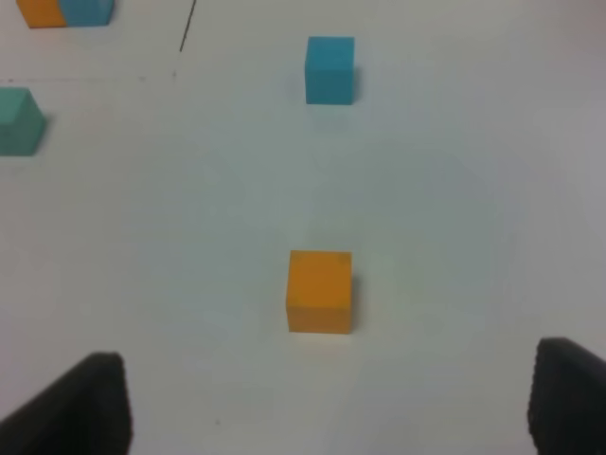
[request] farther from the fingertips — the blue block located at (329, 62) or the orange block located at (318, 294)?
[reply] The blue block.
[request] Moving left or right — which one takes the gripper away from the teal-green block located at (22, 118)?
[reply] Right.
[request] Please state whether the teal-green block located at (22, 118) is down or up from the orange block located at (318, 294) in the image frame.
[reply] Up.
